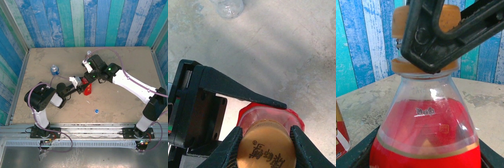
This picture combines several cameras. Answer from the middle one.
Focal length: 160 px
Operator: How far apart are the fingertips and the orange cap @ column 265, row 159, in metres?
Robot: 0.018
